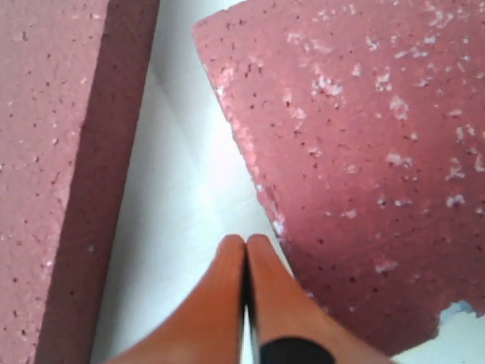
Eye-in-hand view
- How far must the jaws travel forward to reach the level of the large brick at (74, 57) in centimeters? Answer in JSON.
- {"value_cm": 2.4}
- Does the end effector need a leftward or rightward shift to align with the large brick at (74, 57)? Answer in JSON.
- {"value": "left"}
